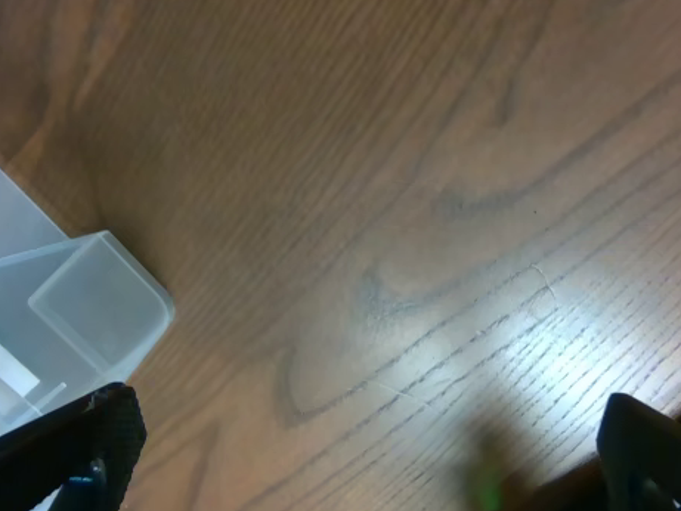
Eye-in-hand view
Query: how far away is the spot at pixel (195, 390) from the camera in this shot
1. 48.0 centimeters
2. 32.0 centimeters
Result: 2.
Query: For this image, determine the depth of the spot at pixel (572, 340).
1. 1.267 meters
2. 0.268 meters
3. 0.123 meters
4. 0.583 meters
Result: 2.
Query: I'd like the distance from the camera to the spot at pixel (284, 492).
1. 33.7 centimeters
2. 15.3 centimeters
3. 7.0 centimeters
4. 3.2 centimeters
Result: 1.
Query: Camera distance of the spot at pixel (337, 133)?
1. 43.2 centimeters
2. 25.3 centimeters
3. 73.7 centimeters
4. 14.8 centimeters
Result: 2.
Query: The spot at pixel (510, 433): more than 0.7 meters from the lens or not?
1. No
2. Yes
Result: 1.
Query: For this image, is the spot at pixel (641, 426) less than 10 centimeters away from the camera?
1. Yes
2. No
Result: 1.
